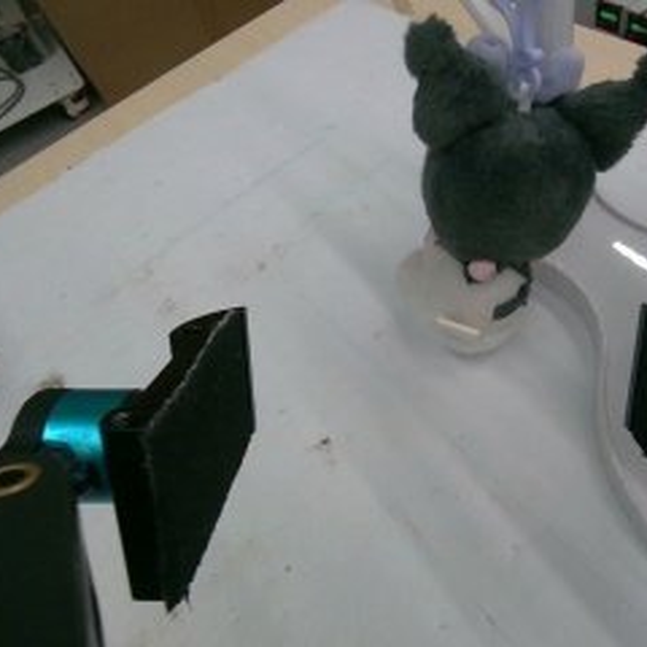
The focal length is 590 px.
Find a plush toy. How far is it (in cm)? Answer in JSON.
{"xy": [521, 141], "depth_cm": 19.0}
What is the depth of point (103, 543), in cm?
24.5
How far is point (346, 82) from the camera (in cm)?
40.3
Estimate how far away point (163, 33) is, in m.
1.58
